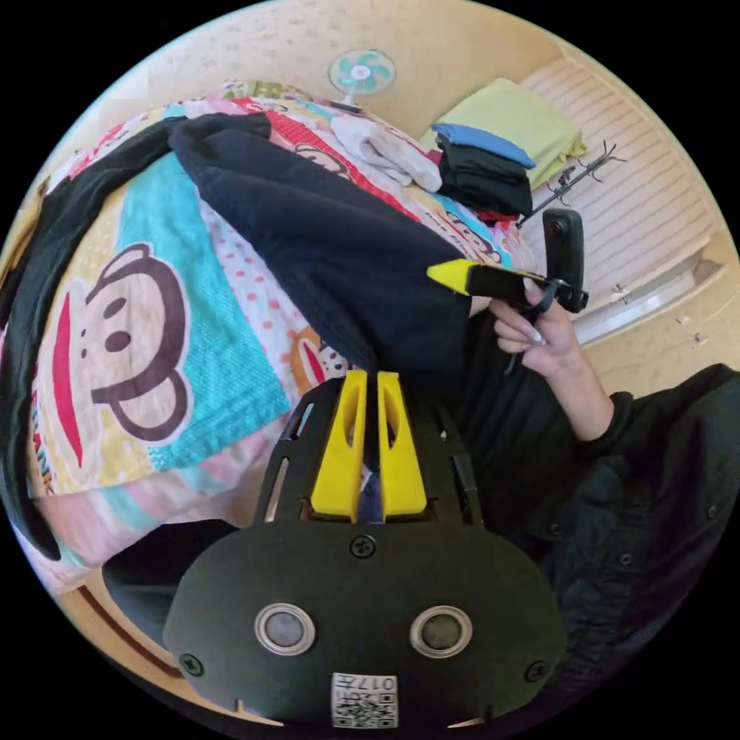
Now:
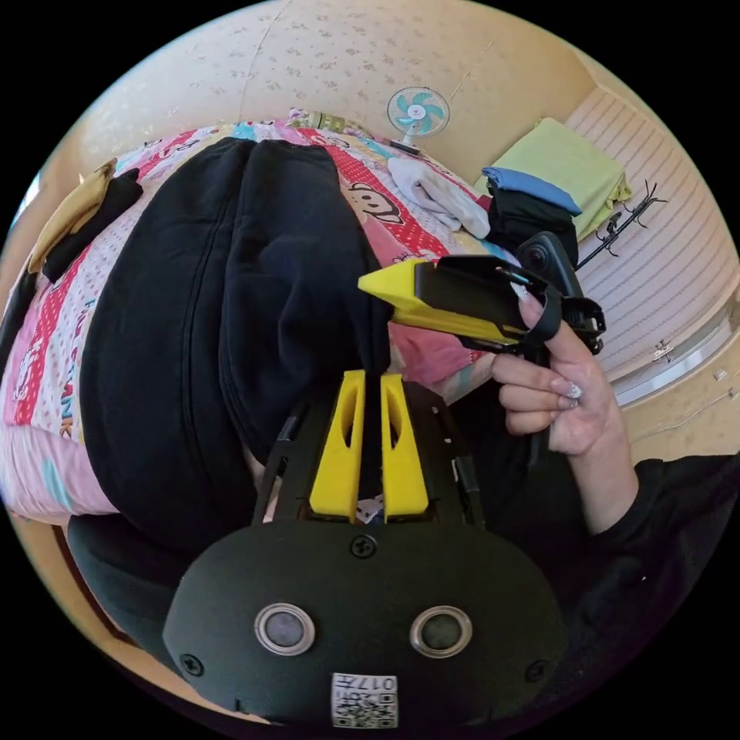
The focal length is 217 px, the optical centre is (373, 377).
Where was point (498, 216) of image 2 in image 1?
[449, 169]
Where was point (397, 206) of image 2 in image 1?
[344, 165]
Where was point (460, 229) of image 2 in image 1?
[411, 183]
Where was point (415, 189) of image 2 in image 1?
[363, 146]
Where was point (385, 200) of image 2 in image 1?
[332, 159]
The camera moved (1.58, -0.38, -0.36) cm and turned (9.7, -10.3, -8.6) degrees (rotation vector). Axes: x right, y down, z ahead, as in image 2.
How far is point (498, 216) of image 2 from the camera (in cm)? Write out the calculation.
Same point in image 1: (449, 169)
Lens distortion: too large to triangulate
Estimated depth: about 46.1 cm
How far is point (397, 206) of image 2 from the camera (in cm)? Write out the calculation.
Same point in image 1: (344, 165)
Lens distortion: too large to triangulate
Estimated depth: about 42.1 cm
